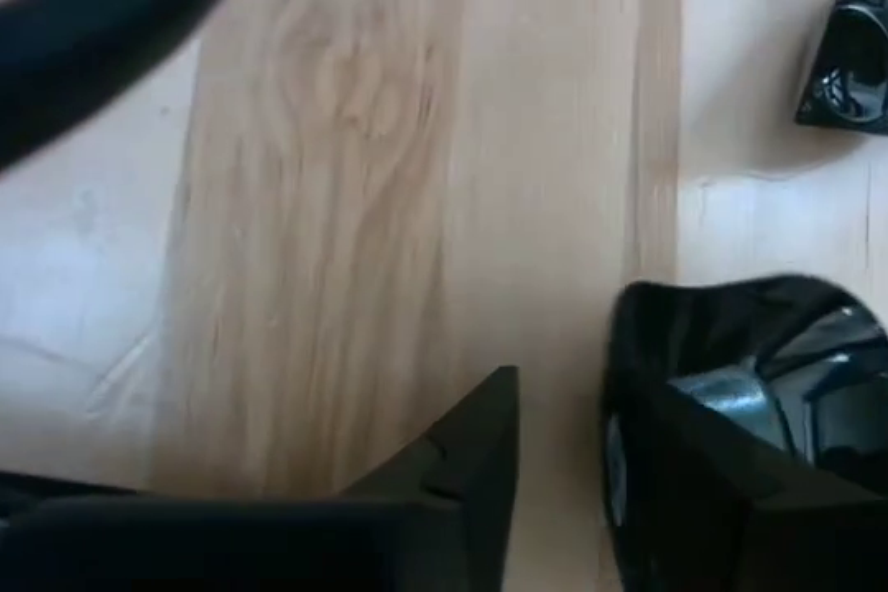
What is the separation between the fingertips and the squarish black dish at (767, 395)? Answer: It measures 1.5 in.
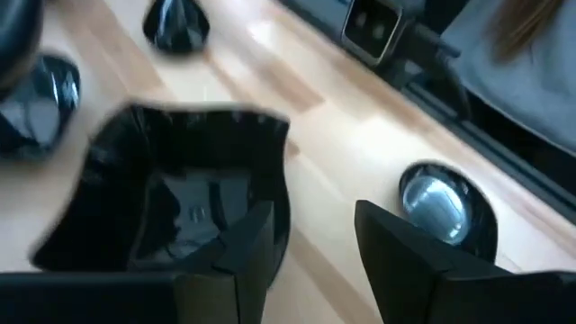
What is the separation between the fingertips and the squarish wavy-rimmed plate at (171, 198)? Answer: It measures 3.2 in.
